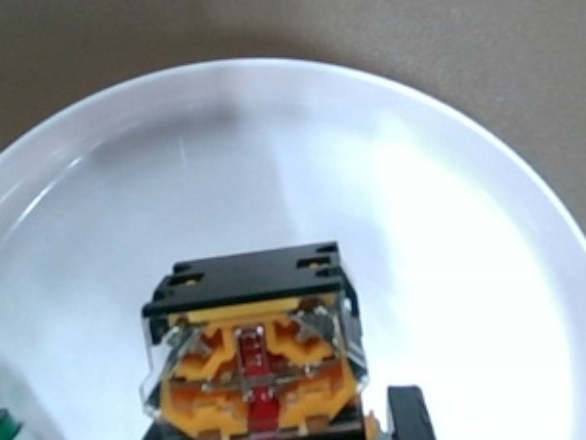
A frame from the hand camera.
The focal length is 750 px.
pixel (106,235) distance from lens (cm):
18.5
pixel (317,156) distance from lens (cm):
18.2
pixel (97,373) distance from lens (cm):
19.3
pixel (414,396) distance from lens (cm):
15.3
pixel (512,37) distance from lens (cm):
18.5
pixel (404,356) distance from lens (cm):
19.4
